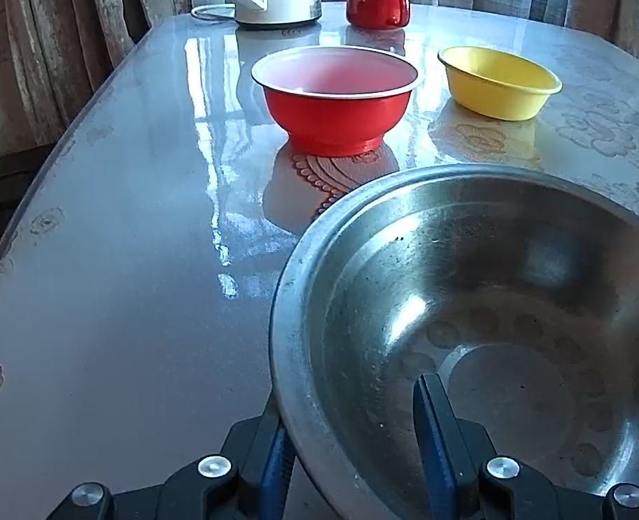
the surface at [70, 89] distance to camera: 37.8in.
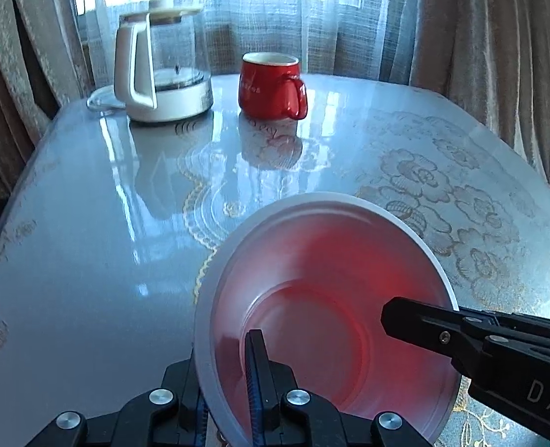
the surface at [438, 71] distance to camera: 33.0in.
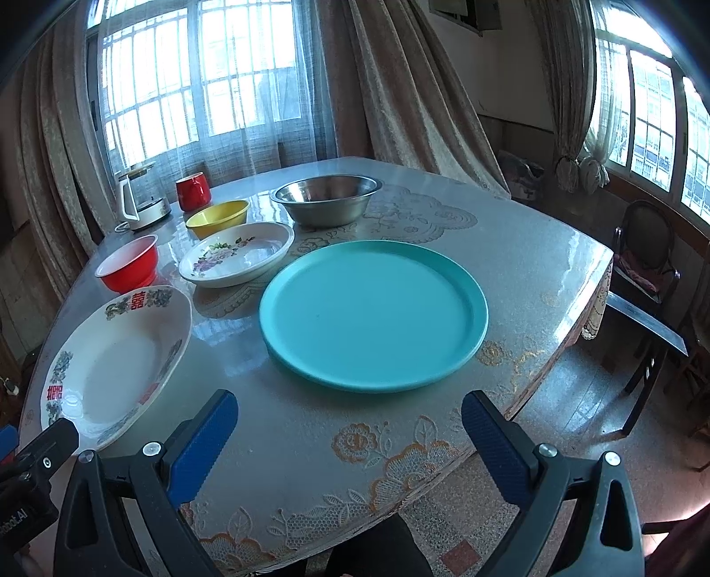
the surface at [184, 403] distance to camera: 6.8in.
